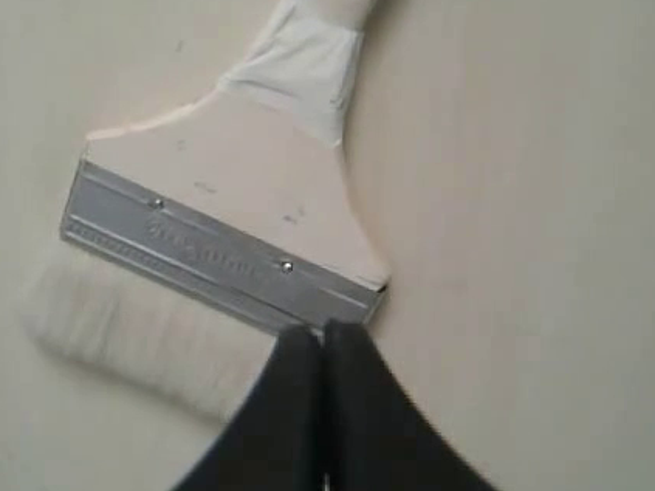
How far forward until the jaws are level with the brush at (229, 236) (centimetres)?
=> 9.5 centimetres more.
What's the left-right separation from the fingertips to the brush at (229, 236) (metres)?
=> Approximately 0.025 metres to the left.
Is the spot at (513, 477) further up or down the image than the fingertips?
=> The spot at (513, 477) is further down in the image.
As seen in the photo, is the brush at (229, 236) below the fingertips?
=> No.
